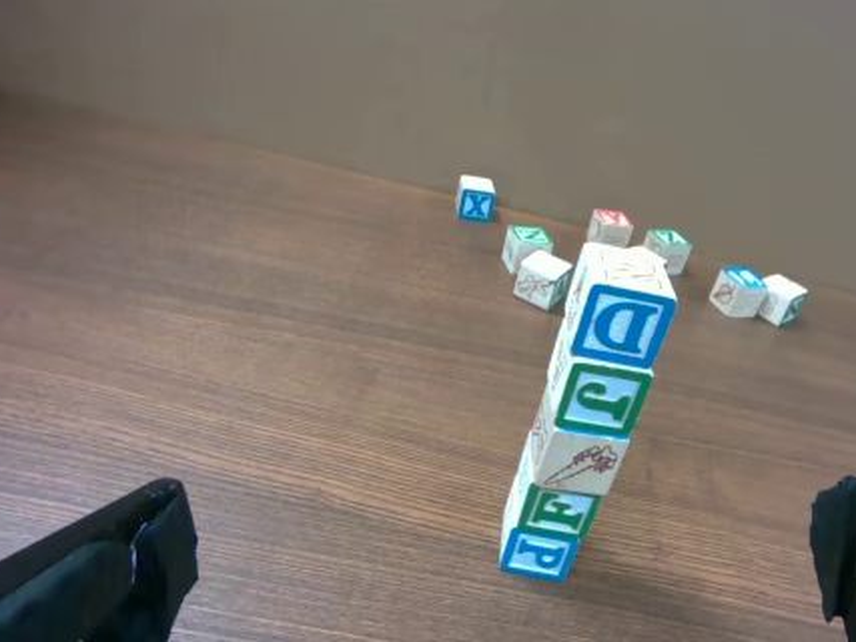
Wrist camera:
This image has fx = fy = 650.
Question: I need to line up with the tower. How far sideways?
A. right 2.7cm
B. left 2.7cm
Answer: A

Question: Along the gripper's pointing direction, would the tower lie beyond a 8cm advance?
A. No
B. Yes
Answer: B

